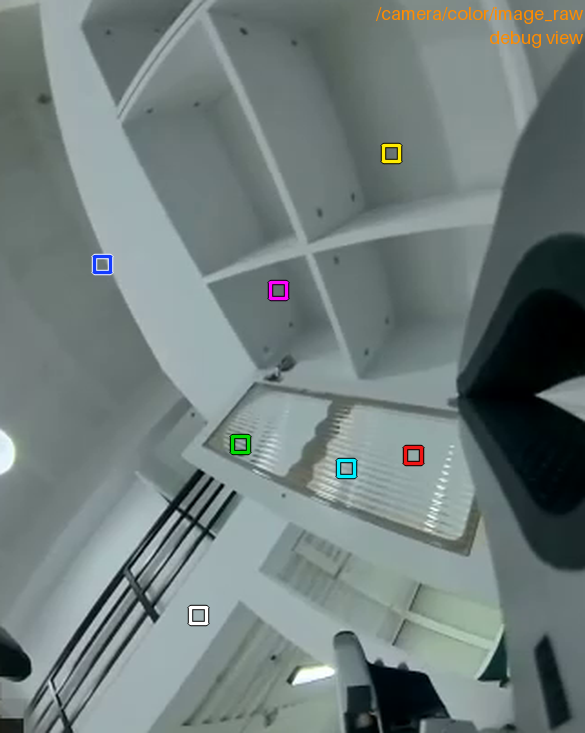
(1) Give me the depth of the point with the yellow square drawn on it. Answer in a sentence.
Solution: The picture puts the point with the yellow square drawn on it at a depth of 17.5 in.
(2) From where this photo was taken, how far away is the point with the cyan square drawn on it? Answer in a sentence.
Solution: From the viewpoint of this photo, the point with the cyan square drawn on it is 15.9 in away.
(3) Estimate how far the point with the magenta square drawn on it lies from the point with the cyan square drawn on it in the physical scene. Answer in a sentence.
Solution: Measured point to point, the point with the cyan square drawn on it and the point with the magenta square drawn on it are 22.3 in apart.
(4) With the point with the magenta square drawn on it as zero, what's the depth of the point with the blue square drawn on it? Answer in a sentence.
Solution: The point with the blue square drawn on it is farther from the camera than the point with the magenta square drawn on it by 119.7 in.
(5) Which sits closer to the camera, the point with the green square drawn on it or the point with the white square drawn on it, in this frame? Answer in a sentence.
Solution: The nearer to the camera, of the point with the green square drawn on it and the point with the white square drawn on it, is the point with the green square drawn on it.
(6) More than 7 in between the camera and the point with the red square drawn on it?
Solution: yes
